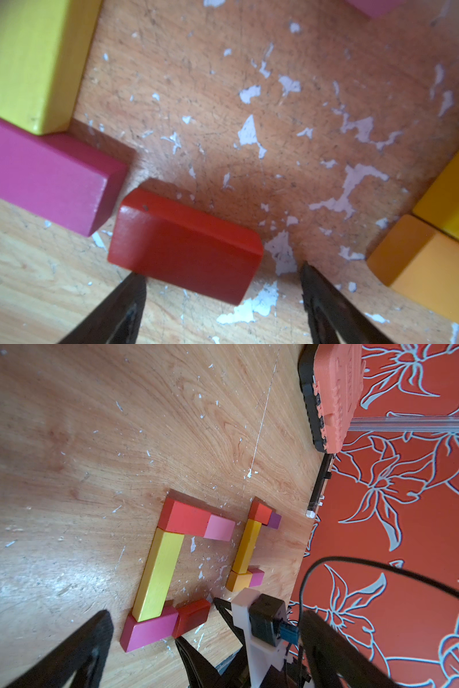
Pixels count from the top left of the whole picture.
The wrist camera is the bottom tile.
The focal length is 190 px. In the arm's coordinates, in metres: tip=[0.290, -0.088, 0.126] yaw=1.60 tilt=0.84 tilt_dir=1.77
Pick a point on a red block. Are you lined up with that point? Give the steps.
Red block: at (185, 519)
Spot straight below the gripper: (109, 543)
Gap right in the image ≈ 0.073 m
Gap up in the image ≈ 0.003 m
Image right, in the arm's axes = (cos(yaw), sin(yaw)) = (cos(1.60), sin(1.60)) = (-0.029, 1.000)
Image up, in the arm's axes = (-sin(yaw), cos(yaw)) = (-1.000, -0.029)
Move = gap right × image right + gap up × image up = 0.073 × (-0.029, 1.000) + 0.003 × (-1.000, -0.029) = (-0.005, 0.073) m
New position = tip + move = (0.290, -0.088) + (-0.005, 0.073) = (0.285, -0.015) m
Length of the move = √((-0.005)² + 0.073²) = 0.073 m
Lined up (within 0.02 m)? 0.073 ≥ 0.02, so no
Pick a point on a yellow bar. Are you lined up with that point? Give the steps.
Yellow bar: at (159, 574)
Spot straight below the gripper: (109, 543)
Gap right in the image ≈ 0.038 m
Gap up in the image ≈ -0.044 m
Image right, in the arm's axes = (cos(yaw), sin(yaw)) = (cos(1.60), sin(1.60)) = (-0.029, 1.000)
Image up, in the arm's axes = (-sin(yaw), cos(yaw)) = (-1.000, -0.029)
Move = gap right × image right + gap up × image up = 0.038 × (-0.029, 1.000) + (-0.044) × (-1.000, -0.029) = (0.043, 0.039) m
New position = tip + move = (0.290, -0.088) + (0.043, 0.039) = (0.333, -0.049) m
Length of the move = √(0.043² + 0.039²) = 0.058 m
Lined up (within 0.02 m)? 0.058 ≥ 0.02, so no
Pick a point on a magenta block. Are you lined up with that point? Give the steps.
Magenta block: at (149, 629)
Spot straight below the gripper: (109, 543)
Gap right in the image ≈ 0.019 m
Gap up in the image ≈ -0.101 m
Image right, in the arm's axes = (cos(yaw), sin(yaw)) = (cos(1.60), sin(1.60)) = (-0.029, 1.000)
Image up, in the arm's axes = (-sin(yaw), cos(yaw)) = (-1.000, -0.029)
Move = gap right × image right + gap up × image up = 0.019 × (-0.029, 1.000) + (-0.101) × (-1.000, -0.029) = (0.100, 0.022) m
New position = tip + move = (0.290, -0.088) + (0.100, 0.022) = (0.390, -0.066) m
Length of the move = √(0.100² + 0.022²) = 0.102 m
Lined up (within 0.02 m)? 0.102 ≥ 0.02, so no
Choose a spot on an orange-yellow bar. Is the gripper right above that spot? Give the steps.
Orange-yellow bar: at (247, 546)
Spot straight below the gripper: (109, 543)
Gap right in the image ≈ 0.210 m
Gap up in the image ≈ -0.086 m
Image right, in the arm's axes = (cos(yaw), sin(yaw)) = (cos(1.60), sin(1.60)) = (-0.029, 1.000)
Image up, in the arm's axes = (-sin(yaw), cos(yaw)) = (-1.000, -0.029)
Move = gap right × image right + gap up × image up = 0.210 × (-0.029, 1.000) + (-0.086) × (-1.000, -0.029) = (0.080, 0.212) m
New position = tip + move = (0.290, -0.088) + (0.080, 0.212) = (0.370, 0.124) m
Length of the move = √(0.080² + 0.212²) = 0.227 m
Lined up (within 0.02 m)? 0.227 ≥ 0.02, so no
